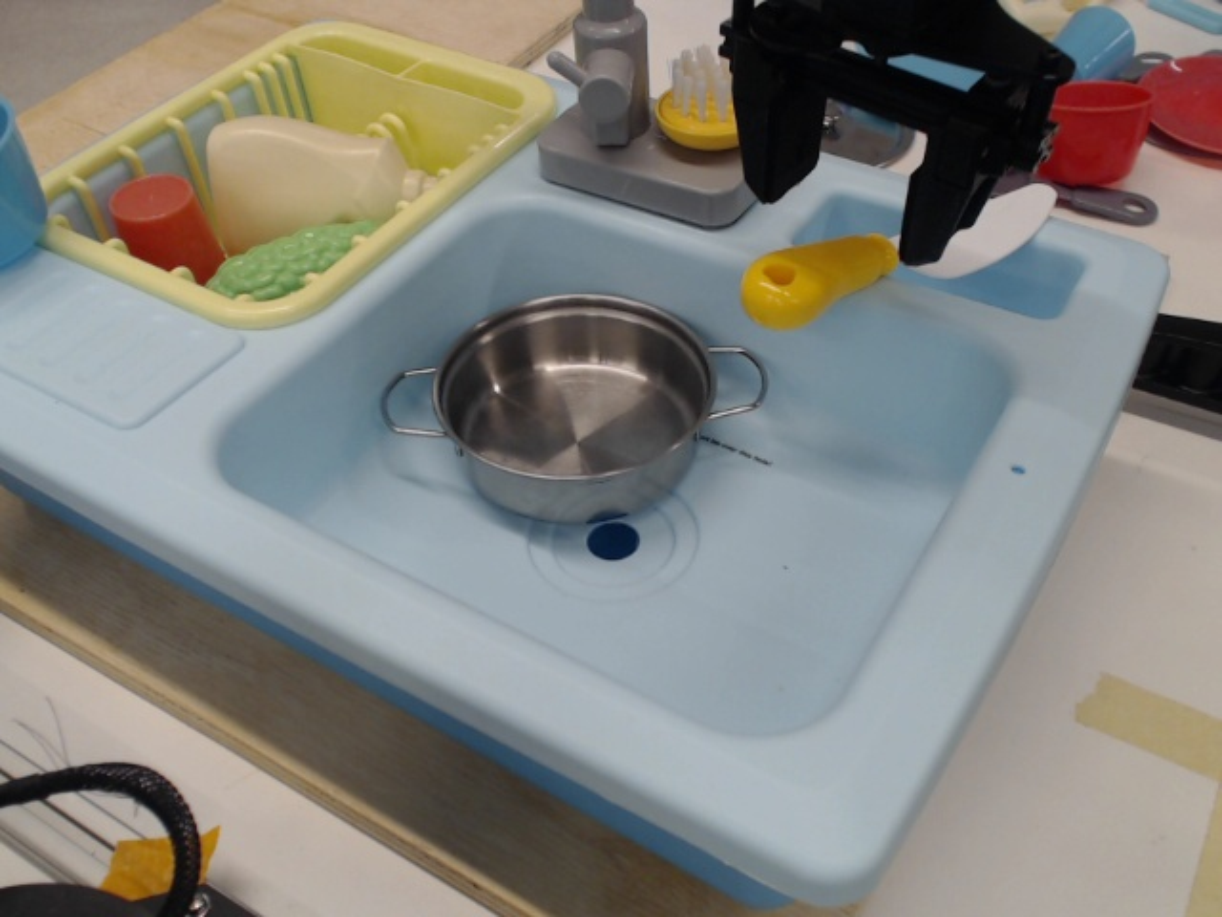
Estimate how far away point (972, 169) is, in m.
0.302
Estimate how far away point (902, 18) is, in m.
0.290
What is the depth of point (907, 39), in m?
0.293
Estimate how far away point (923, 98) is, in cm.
30.9
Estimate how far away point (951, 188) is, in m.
0.309
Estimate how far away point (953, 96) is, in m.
0.309
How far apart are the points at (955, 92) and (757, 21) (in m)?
0.059
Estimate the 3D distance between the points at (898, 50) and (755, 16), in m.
0.049
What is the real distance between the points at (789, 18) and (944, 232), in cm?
7.4
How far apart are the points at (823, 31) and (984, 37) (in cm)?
5.5
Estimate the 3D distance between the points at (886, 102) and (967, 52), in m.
0.030
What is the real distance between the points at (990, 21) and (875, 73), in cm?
3.2
